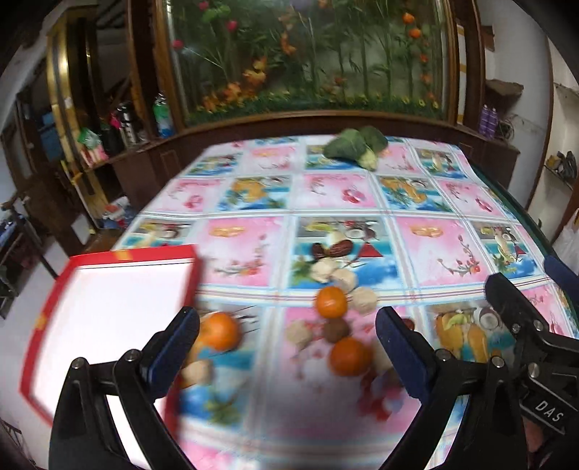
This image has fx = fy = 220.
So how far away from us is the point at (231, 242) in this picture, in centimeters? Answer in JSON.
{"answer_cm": 29.7}

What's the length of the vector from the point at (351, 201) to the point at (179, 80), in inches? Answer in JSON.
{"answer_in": 57.1}

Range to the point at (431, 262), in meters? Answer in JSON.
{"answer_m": 0.232}

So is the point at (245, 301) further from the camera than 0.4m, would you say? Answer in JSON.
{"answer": false}

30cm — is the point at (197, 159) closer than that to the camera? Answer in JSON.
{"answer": false}

